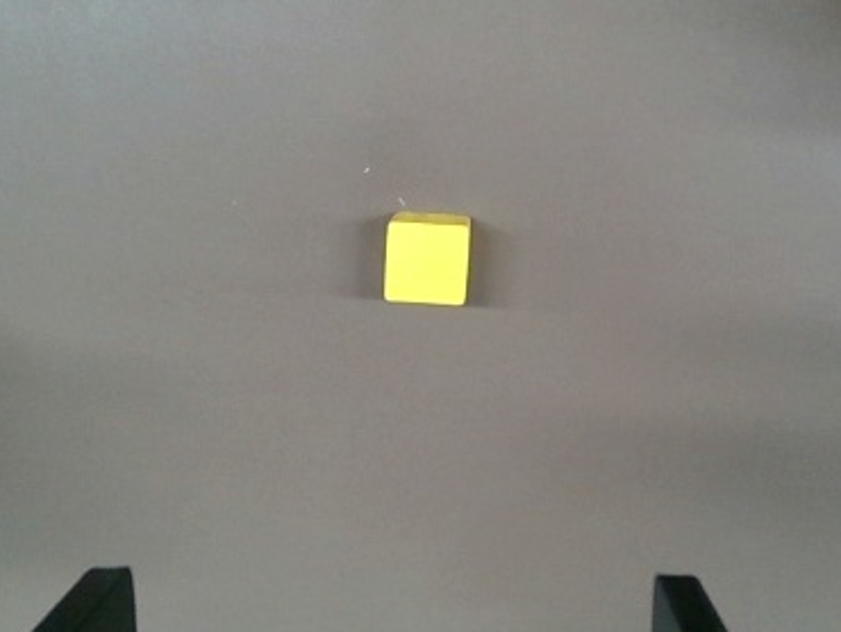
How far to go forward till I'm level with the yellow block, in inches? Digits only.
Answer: 14.7
